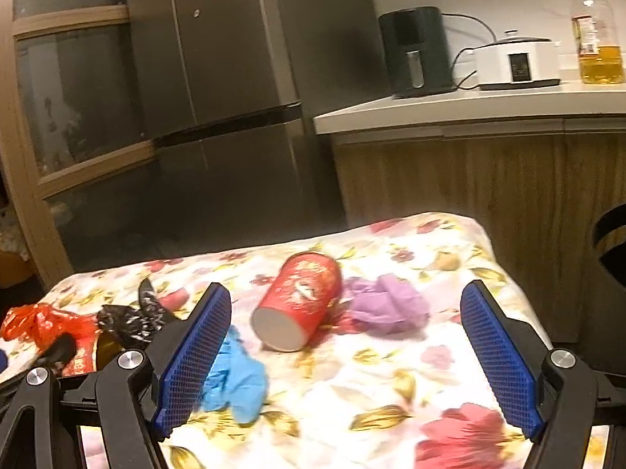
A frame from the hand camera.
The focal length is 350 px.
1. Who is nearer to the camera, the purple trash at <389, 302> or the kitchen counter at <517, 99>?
purple trash
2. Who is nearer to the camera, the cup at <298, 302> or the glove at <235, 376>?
glove
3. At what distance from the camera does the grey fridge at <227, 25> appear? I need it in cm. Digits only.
85.6
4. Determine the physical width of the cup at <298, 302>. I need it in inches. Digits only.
2.3
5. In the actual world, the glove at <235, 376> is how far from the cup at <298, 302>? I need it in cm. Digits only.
8.4
